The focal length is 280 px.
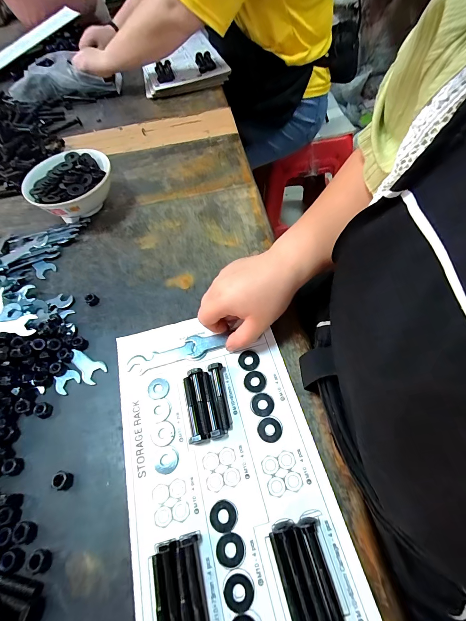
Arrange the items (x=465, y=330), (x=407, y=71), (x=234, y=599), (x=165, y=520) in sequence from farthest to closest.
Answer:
(x=165, y=520), (x=234, y=599), (x=407, y=71), (x=465, y=330)

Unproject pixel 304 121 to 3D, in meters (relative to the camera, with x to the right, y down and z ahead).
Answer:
(0.208, -0.550, 0.829)

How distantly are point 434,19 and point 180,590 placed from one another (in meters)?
0.43

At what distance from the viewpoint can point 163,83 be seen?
2.260 ft

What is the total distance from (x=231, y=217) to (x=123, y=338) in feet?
0.84

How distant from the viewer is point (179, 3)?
0.58 m

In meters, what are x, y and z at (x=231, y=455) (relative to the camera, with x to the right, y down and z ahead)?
(-0.001, 0.148, 0.289)

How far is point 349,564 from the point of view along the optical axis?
0.786 feet

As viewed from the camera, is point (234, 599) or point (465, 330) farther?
point (234, 599)

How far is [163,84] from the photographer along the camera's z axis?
2.260 ft

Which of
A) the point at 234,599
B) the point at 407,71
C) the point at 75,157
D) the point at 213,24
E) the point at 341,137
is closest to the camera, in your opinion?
the point at 407,71

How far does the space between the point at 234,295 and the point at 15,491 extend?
0.984ft

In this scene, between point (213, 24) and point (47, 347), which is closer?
point (47, 347)

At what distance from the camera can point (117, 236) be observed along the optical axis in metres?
0.47

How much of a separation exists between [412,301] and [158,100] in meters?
0.80

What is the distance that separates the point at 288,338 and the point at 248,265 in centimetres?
10.6

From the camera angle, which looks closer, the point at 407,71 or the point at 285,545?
the point at 407,71

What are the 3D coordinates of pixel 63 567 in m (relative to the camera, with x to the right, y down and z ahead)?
(-0.154, 0.233, 0.258)

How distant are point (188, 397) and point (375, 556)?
0.22 m

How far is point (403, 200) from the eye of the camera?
181 millimetres

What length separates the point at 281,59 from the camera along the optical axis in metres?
0.71

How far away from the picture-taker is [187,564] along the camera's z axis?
24.6 cm

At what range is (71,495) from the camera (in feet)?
0.94
